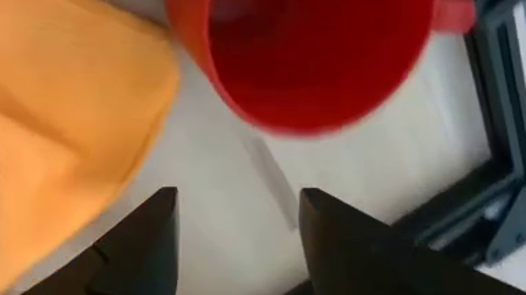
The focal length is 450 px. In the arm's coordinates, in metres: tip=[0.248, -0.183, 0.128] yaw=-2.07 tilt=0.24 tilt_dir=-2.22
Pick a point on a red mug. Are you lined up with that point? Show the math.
Red mug: pixel (306, 2)
Spot straight below the gripper: (171, 72)
Offset right in the picture ≈ 0.067 m
Offset up in the picture ≈ 0.033 m
Picture right, in the arm's axes = (cos(yaw), sin(yaw)) = (cos(-2.07), sin(-2.07)) = (-0.479, -0.878)
Picture up, in the arm's axes = (-sin(yaw), cos(yaw)) = (0.878, -0.479)
Move = offset right × picture right + offset up × picture up = 0.067 × (-0.479, -0.878) + 0.033 × (0.878, -0.479) = (-0.003, -0.075) m
Goal = tip + move = (0.248, -0.183) + (-0.003, -0.075) = (0.245, -0.258) m
Distance to move = √((-0.003)² + (-0.075)²) = 0.075 m
Lined up (within 0.02 m)? 0.075 ≥ 0.02, so no
